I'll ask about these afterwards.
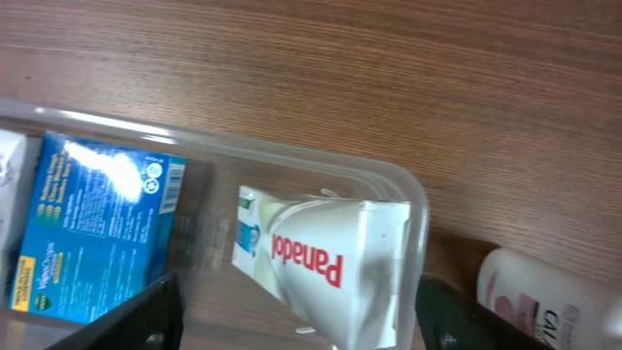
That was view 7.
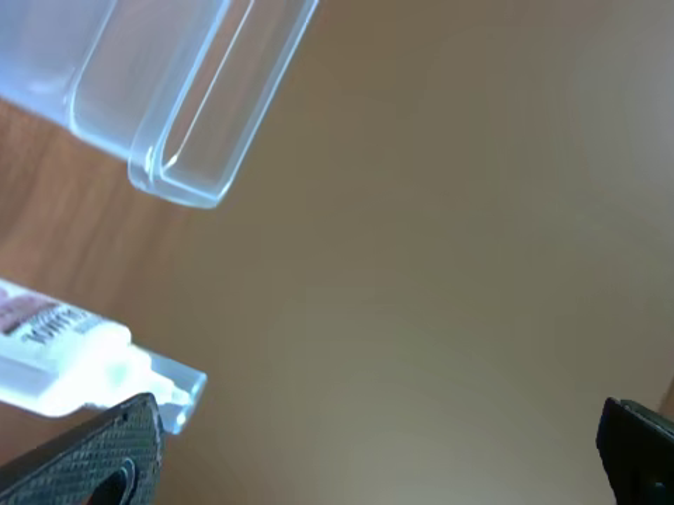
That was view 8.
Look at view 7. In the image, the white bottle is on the right.
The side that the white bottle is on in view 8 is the left.
